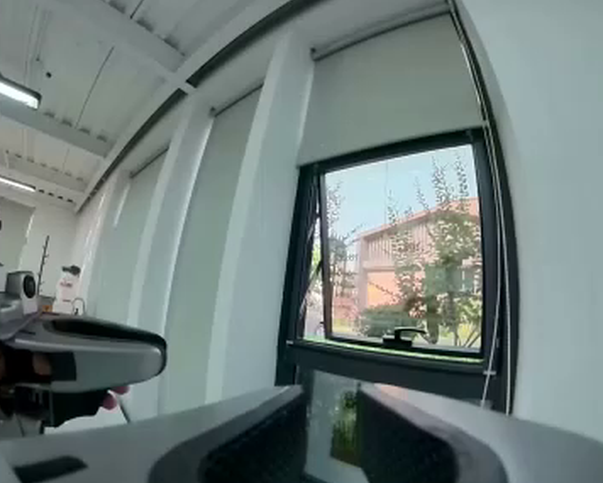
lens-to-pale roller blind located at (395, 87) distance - 0.89m.
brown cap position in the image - Not visible.
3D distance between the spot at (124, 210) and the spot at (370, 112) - 2.83m.
